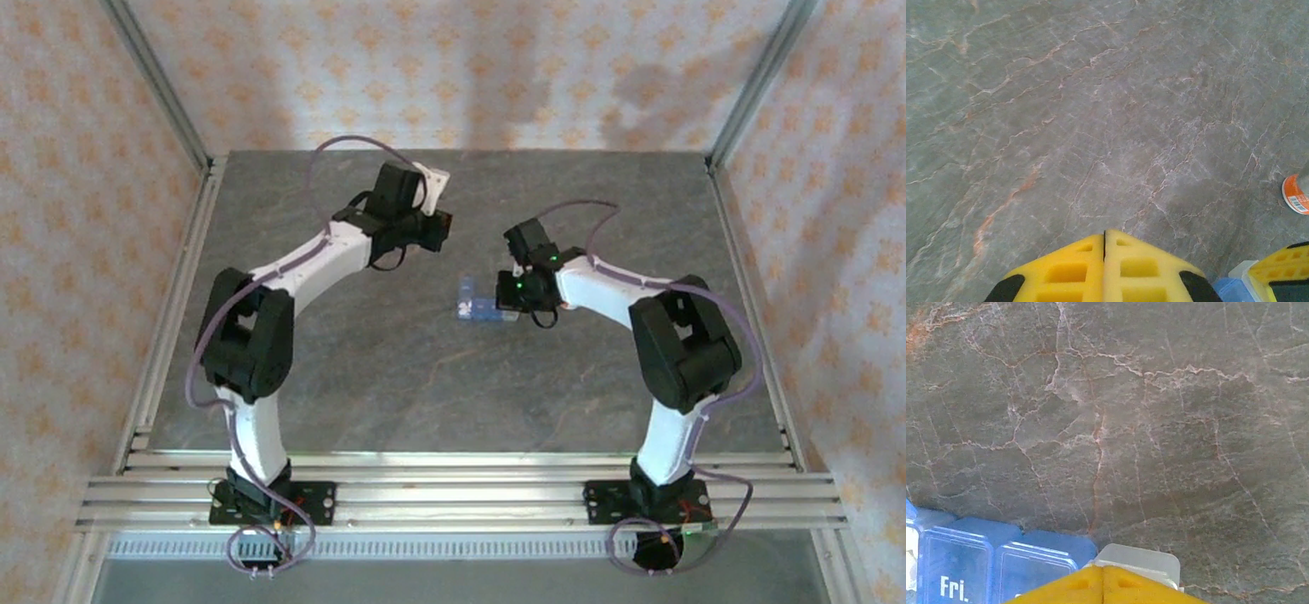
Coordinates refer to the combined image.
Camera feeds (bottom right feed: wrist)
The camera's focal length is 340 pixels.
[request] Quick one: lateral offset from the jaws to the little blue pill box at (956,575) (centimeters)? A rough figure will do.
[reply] 5 cm to the left
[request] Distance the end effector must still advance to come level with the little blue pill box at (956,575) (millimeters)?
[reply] 15 mm
